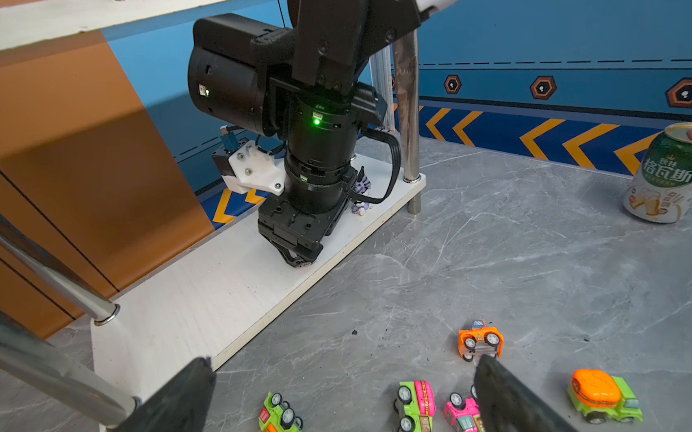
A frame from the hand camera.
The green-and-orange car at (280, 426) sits 264 mm from the camera.
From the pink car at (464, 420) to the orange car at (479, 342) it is 74 mm.
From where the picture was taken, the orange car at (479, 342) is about 290 mm away.
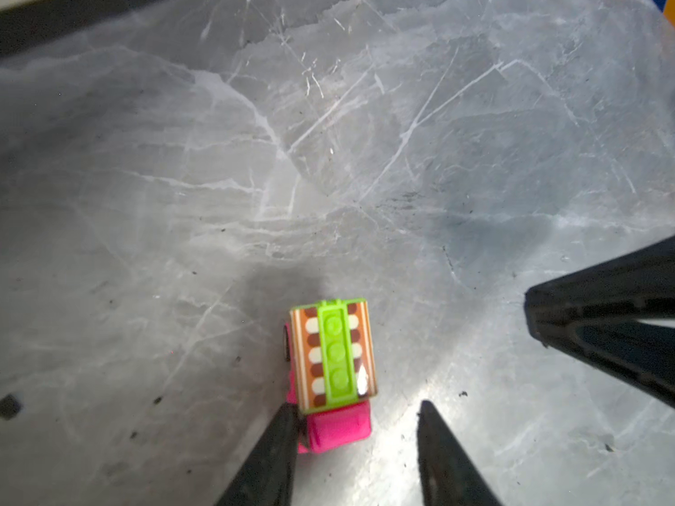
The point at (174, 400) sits 111 mm from the camera.
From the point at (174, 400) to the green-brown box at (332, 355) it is 62 mm.
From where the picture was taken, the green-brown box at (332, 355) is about 92 mm away.
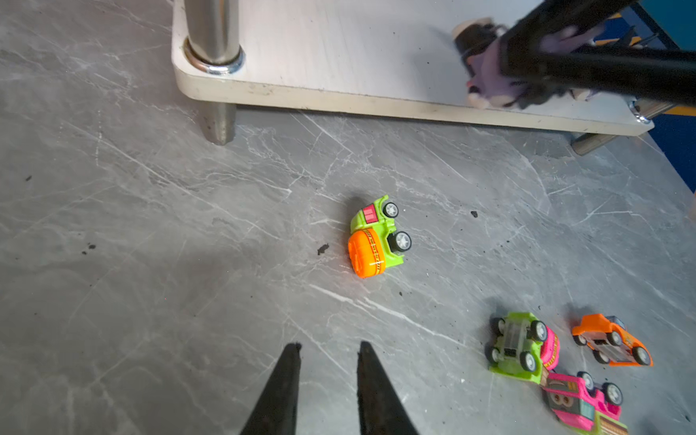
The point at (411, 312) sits 202 mm from the camera.
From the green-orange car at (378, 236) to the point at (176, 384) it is 138 mm.
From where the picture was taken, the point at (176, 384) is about 135 mm away.
